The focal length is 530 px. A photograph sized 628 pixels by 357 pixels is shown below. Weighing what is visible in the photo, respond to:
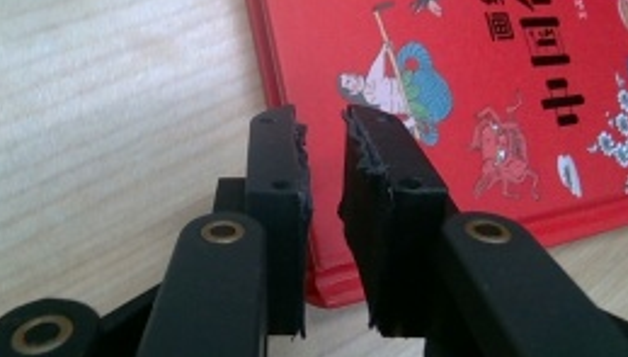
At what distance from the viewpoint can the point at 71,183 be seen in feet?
0.36

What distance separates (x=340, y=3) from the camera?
0.430ft

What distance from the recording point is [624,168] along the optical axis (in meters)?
0.18

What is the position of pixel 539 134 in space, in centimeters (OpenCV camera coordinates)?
(6.2, -1.2, 15.1)

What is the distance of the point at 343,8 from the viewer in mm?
131

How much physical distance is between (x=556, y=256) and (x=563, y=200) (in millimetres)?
21

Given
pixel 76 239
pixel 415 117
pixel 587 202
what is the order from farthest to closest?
1. pixel 587 202
2. pixel 415 117
3. pixel 76 239

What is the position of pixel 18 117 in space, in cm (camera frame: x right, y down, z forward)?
(-6.4, -1.3, 10.7)

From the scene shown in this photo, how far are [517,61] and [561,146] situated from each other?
2.7 cm

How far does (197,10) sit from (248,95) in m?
0.03

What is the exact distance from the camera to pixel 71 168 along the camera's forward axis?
0.11 metres

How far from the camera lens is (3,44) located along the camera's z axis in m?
0.11

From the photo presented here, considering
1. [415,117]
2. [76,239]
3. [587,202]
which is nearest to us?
[76,239]

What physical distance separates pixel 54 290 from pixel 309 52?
0.08 meters

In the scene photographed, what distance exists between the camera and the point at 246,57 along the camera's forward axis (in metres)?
0.13

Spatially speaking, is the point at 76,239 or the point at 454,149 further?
the point at 454,149

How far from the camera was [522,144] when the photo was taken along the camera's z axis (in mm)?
146

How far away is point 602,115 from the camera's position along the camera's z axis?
0.17m

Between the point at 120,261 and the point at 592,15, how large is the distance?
0.550 feet

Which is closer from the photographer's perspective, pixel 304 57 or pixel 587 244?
pixel 304 57

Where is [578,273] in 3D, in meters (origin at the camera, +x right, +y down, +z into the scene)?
(0.080, 0.029, 0.170)

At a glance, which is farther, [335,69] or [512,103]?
[512,103]
